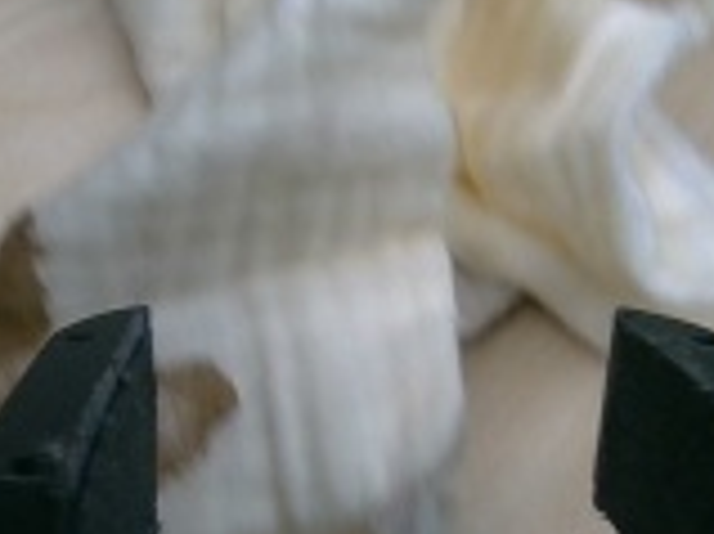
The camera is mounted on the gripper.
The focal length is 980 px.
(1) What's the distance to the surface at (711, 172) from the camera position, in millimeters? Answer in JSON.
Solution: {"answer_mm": 144}
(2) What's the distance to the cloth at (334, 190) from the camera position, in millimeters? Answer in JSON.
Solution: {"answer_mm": 132}
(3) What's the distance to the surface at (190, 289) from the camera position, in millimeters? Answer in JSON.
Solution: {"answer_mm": 118}
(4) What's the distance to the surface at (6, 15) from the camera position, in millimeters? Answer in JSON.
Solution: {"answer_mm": 179}
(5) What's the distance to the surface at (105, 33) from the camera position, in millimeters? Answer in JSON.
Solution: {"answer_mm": 180}
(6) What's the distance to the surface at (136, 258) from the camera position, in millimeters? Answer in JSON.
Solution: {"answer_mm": 114}
